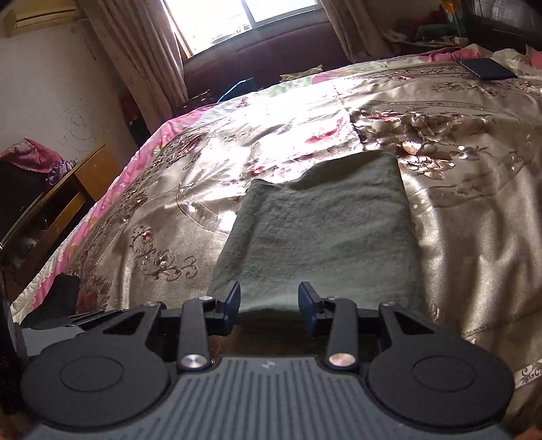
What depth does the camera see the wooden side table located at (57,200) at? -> Approximately 102.7 cm.
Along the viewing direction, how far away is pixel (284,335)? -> Approximately 21.2 cm.
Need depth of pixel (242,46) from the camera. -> Approximately 177.7 cm.
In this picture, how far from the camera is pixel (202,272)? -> Approximately 30.6 cm.
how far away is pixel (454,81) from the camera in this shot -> Approximately 46.2 cm.
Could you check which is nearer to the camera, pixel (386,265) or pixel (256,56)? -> Pixel (386,265).
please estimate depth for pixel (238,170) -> Approximately 49.7 cm.
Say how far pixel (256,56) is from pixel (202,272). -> Approximately 208.5 cm.
